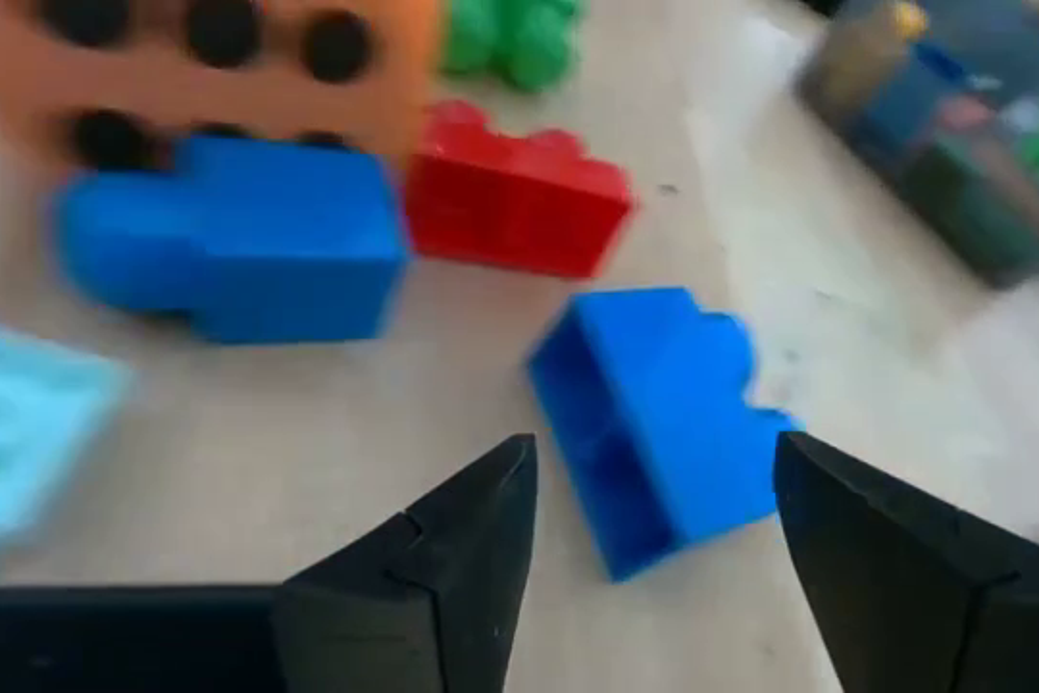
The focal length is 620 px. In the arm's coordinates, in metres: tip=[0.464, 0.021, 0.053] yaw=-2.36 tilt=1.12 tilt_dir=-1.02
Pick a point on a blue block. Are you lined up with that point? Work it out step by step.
Blue block: at (658, 434)
Spot straight below the gripper: (546, 556)
Offset right in the picture: about 0.013 m
Offset up in the picture: about 0.018 m
Picture right, in the arm's axes = (cos(yaw), sin(yaw)) = (cos(-2.36), sin(-2.36)) = (-0.710, -0.704)
Picture up, in the arm's axes = (-sin(yaw), cos(yaw)) = (0.704, -0.710)
Move = offset right * picture right + offset up * picture up = 0.013 * (-0.710, -0.704) + 0.018 * (0.704, -0.710) = (0.003, -0.022) m
Target = tip + move = (0.464, 0.021) + (0.003, -0.022) = (0.467, -0.001) m
Length of the move = sqrt(0.003^2 + (-0.022)^2) = 0.022 m
Lined up (within 0.02 m)? 0.022 >= 0.02, so no
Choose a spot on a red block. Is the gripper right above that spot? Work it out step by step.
Red block: at (516, 193)
Spot straight below the gripper: (546, 556)
Offset right in the picture: about -0.027 m
Offset up in the picture: about 0.082 m
Picture right, in the arm's axes = (cos(yaw), sin(yaw)) = (cos(-2.36), sin(-2.36)) = (-0.710, -0.704)
Picture up, in the arm's axes = (-sin(yaw), cos(yaw)) = (0.704, -0.710)
Move = offset right * picture right + offset up * picture up = -0.027 * (-0.710, -0.704) + 0.082 * (0.704, -0.710) = (0.077, -0.039) m
Target = tip + move = (0.464, 0.021) + (0.077, -0.039) = (0.541, -0.018) m
Length of the move = sqrt(0.077^2 + (-0.039)^2) = 0.086 m
Lined up (within 0.02 m)? 0.086 >= 0.02, so no
